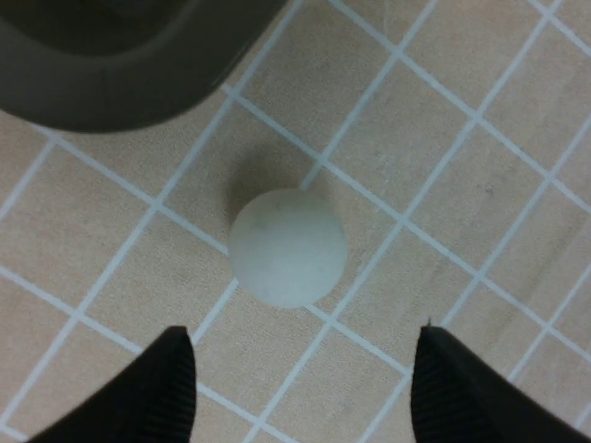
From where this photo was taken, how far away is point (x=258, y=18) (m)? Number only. 0.11
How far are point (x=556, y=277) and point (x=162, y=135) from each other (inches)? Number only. 6
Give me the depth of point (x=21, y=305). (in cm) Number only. 19
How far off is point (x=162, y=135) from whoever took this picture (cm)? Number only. 19
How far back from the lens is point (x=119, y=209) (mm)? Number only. 190
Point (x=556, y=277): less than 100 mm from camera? No.
